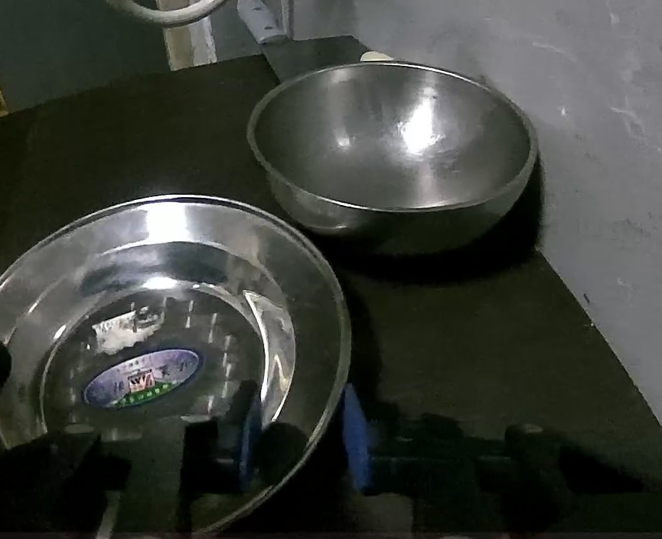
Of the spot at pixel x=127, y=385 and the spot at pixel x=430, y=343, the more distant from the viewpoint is the spot at pixel x=430, y=343.
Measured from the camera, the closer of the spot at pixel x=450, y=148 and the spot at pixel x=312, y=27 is the spot at pixel x=450, y=148.
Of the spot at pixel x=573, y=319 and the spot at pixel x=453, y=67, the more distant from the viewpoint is the spot at pixel x=453, y=67.
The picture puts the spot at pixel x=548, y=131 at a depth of 22.1 centimetres.
